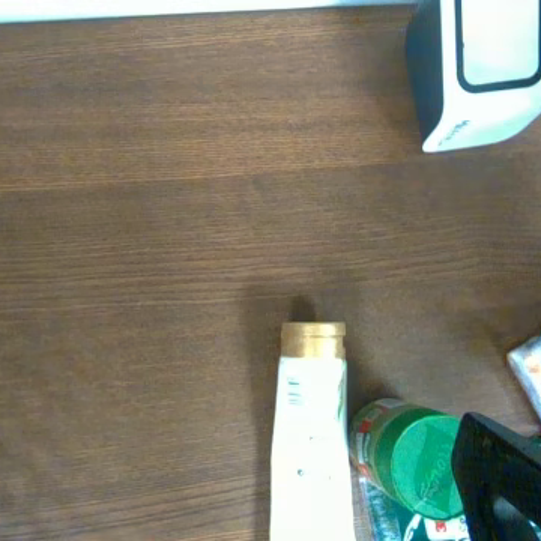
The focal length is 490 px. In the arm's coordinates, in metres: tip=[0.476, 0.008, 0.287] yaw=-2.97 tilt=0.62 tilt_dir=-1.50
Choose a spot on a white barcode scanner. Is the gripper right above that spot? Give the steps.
White barcode scanner: at (477, 39)
Spot straight below the gripper: (189, 372)
Offset right in the image ≈ 0.208 m
Offset up in the image ≈ 0.245 m
Image right, in the arm's axes = (cos(yaw), sin(yaw)) = (cos(-2.97), sin(-2.97)) = (-0.985, -0.171)
Image up, in the arm's axes = (-sin(yaw), cos(yaw)) = (0.171, -0.985)
Move = offset right × image right + offset up × image up = 0.208 × (-0.985, -0.171) + 0.245 × (0.171, -0.985) = (-0.163, -0.277) m
Target = tip + move = (0.476, 0.008) + (-0.163, -0.277) = (0.313, -0.269) m
Length of the move = √((-0.163)² + (-0.277)²) = 0.321 m
Lined up (within 0.02 m)? 0.321 ≥ 0.02, so no
